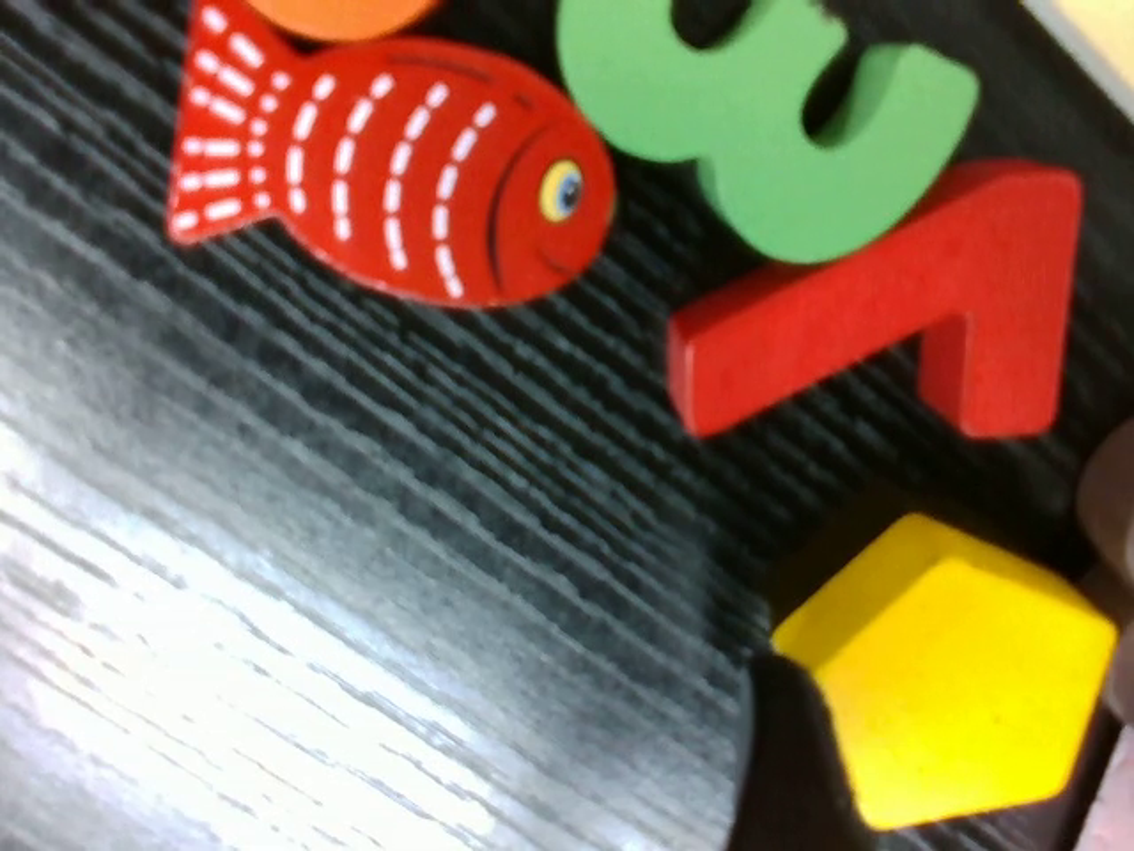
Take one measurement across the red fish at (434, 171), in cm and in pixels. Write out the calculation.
Physical size ~ 3.8 cm
Opposite edges: (178, 118), (613, 209)
Size in pixels = sqrt((613 - 178)**2 + (209 - 118)**2) = 444 px
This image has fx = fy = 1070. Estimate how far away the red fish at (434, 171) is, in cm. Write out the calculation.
Distance = focal length * physical size / size in pixels = 1070 * 3.8 / 444 = 9.2 cm
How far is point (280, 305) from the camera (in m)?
0.110
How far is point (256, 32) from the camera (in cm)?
9.1
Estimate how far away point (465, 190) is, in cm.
9.5
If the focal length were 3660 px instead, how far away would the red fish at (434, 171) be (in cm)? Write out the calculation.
Distance = focal length * physical size / size in pixels = 3660 * 3.8 / 444 = 31.3 cm
